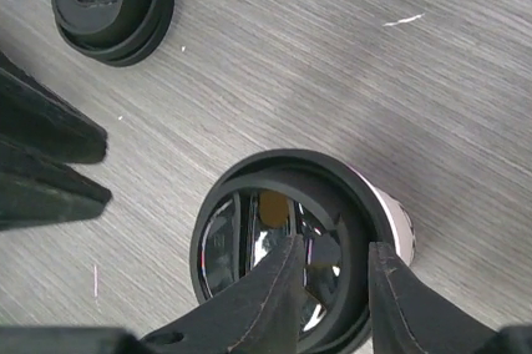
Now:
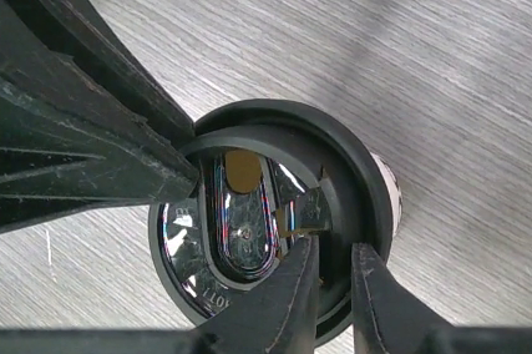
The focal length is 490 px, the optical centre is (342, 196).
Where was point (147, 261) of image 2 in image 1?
[184, 293]
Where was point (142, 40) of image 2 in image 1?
[188, 98]
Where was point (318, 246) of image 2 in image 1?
moved
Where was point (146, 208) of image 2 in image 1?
[185, 246]
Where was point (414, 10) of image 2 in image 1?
[427, 75]
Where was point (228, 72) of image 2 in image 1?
[263, 127]
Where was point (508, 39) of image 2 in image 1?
[510, 100]
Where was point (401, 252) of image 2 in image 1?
hidden
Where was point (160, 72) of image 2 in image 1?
[203, 126]
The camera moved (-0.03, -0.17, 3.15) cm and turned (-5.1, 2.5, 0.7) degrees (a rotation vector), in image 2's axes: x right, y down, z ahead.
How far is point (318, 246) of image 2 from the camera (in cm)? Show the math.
Match in image 1: it moved, so can't triangulate
Depth ≈ 14.3 cm
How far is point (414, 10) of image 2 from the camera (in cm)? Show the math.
Match in image 1: (427, 75)
Lens distortion: small
Without the rotation = (427, 75) rotated by (5.1, -2.5, -0.7) degrees = (405, 28)
Parallax in y = 28 - 10 = 18 px
Pixels from centre = 28 - 196 = -168 px
Depth = (focal length * move down - pixels from centre * move ahead) / parallax = (490 * (-0.17) - (-168) * 3.15) / 18 = (-83.3 - (-529.2)) / 18 = 445.9 / 18 = 24.8 cm
